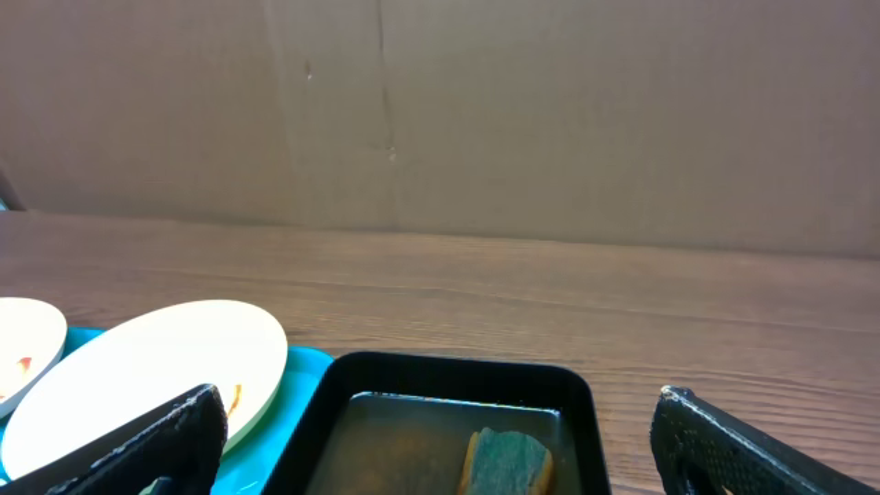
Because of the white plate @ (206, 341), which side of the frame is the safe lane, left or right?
right
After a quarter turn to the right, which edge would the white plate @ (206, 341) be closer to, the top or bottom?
top
